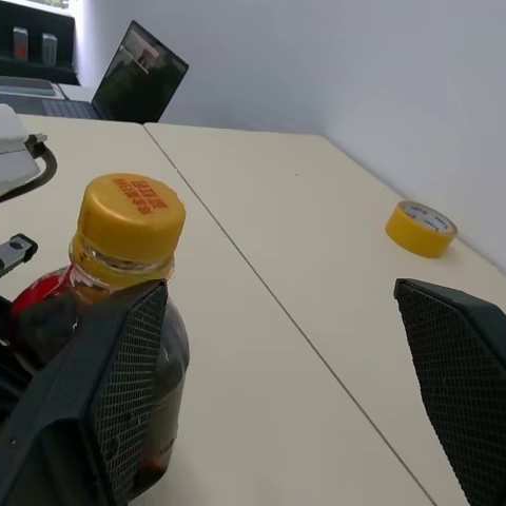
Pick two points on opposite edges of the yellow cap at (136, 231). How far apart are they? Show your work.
Real size ≈ 2.8 cm
Edges: (79, 217), (177, 241)
Apparent size = sqrt((177 - 79)^2 + (241 - 217)^2) = 101 px
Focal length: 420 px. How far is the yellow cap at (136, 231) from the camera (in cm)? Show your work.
Depth = focal length * real size / apparent size = 420 * 2.8 / 101 = 11.6 cm
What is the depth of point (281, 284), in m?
0.404
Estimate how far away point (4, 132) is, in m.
0.125
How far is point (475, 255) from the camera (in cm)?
58.6
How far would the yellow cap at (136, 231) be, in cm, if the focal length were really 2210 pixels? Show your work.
Depth = focal length * real size / apparent size = 2210 * 2.8 / 101 = 61.3 cm
